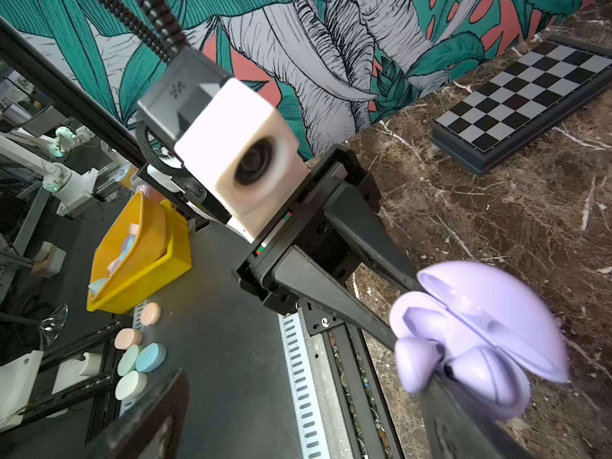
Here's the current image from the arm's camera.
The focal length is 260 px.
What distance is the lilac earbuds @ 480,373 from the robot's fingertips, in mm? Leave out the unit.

59

